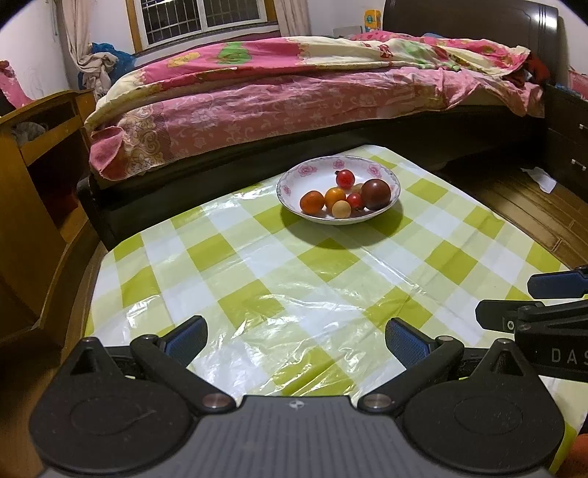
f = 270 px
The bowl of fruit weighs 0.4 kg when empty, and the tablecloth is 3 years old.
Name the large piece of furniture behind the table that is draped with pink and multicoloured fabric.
A bed
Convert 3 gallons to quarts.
12 quarts
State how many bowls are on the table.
There is one bowl on the table.
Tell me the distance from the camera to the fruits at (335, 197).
From the viewpoint of this photo, the fruits at (335, 197) are 364 mm away.
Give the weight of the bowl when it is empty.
0.4 kg
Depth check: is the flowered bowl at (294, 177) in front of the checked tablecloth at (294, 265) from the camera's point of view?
No.
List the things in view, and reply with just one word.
Fruits
